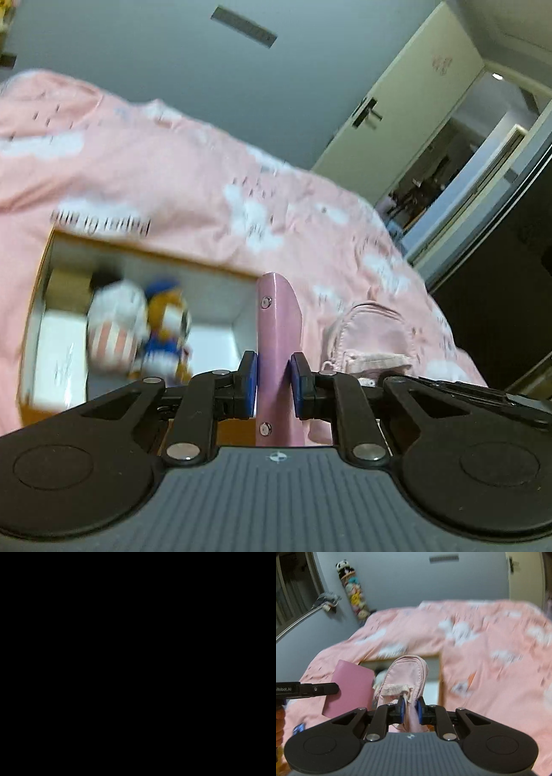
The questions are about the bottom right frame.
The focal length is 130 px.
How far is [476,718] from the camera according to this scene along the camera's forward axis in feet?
0.24

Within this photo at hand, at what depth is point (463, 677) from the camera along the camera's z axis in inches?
15.75

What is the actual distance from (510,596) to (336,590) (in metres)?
2.67

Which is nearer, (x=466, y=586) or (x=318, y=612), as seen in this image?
(x=318, y=612)

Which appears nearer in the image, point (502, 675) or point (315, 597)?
point (502, 675)

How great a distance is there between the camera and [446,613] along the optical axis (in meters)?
0.69

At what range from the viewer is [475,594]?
1.58 metres

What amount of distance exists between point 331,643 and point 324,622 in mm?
321

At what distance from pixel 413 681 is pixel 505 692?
0.768ft

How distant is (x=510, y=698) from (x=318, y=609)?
199.7 cm

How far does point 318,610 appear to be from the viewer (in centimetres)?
129.1

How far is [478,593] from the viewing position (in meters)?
1.56

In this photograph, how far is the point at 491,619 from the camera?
65.9cm

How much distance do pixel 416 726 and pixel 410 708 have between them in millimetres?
20

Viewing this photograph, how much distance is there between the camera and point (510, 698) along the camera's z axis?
8.69 inches

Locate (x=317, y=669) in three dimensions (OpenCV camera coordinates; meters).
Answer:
(-0.526, 0.024, 0.575)

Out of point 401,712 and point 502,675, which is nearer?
point 401,712

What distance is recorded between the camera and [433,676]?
450 mm

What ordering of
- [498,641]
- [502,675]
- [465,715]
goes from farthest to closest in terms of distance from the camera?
[498,641]
[502,675]
[465,715]

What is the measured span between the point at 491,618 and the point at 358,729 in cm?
84.6

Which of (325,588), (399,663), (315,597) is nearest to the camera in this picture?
(399,663)

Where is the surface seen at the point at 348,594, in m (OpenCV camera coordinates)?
(-1.058, -1.155, 1.722)

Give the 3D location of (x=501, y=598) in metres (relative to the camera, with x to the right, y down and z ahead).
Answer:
(1.339, -1.022, 1.467)
